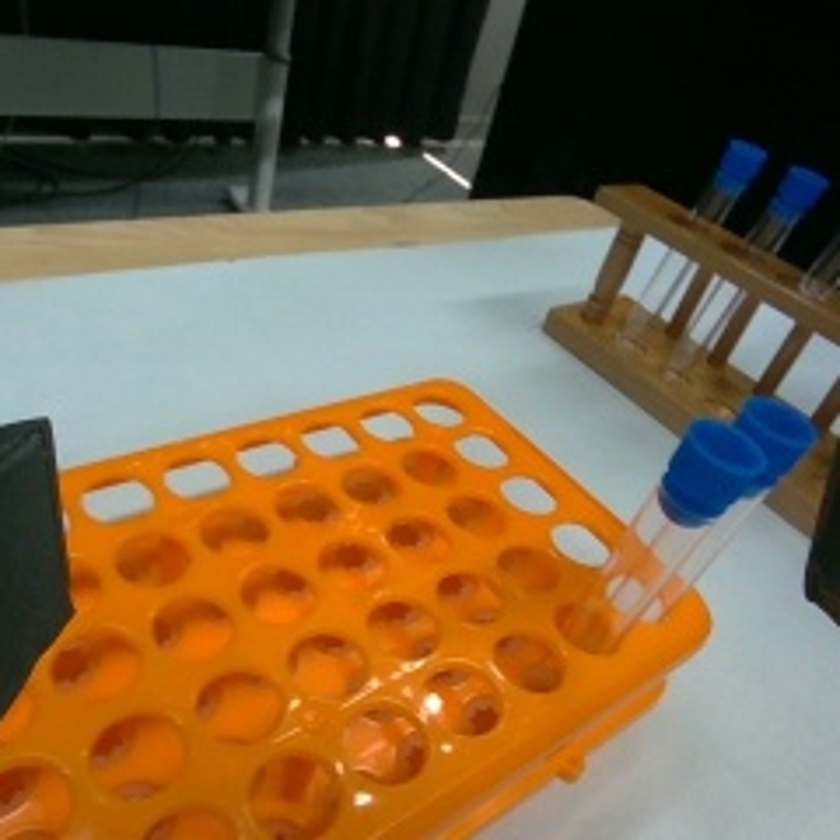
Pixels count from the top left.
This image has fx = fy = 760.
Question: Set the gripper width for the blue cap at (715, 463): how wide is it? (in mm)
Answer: Looks like 16 mm.

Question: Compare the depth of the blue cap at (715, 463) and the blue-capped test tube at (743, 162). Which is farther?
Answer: The blue-capped test tube.

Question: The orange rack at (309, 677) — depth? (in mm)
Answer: The camera is 174 mm from the orange rack at (309, 677).

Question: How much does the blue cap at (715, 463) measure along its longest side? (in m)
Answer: I'd put the blue cap at (715, 463) at 0.023 m.

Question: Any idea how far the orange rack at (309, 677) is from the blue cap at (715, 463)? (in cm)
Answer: Estimated: 9.9 cm.

